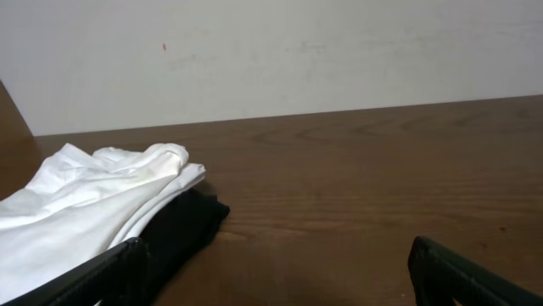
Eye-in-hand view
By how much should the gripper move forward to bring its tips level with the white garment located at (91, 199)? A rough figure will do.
~15 cm
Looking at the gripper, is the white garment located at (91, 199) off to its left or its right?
left
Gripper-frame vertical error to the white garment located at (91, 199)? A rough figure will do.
down: 9 cm
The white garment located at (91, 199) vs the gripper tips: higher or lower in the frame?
higher
